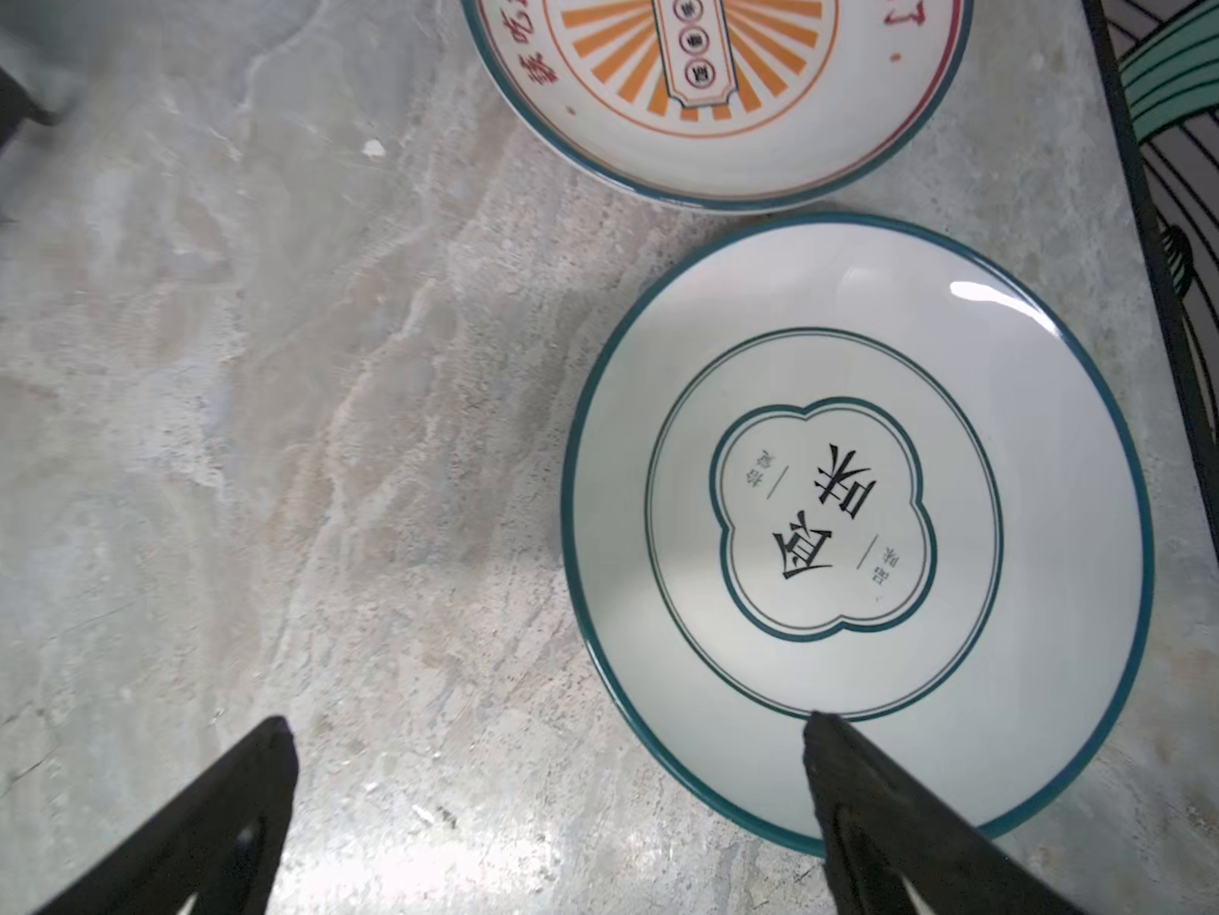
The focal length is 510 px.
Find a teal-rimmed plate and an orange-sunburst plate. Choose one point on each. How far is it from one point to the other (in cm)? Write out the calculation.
Teal-rimmed plate: at (855, 522), depth ≈ 18.9 cm
Orange-sunburst plate: at (712, 87), depth ≈ 20.9 cm
Difference in the image plane ≈ 16.9 cm
Depth difference = 20.9 - 18.9 = 2.0 cm
Total distance = √(difference in the image plane² + depth difference²) = √(16.9² + 2.0²) = 17.0 cm
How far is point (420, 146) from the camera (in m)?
0.207
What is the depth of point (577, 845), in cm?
17.6
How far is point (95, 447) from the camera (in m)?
0.188
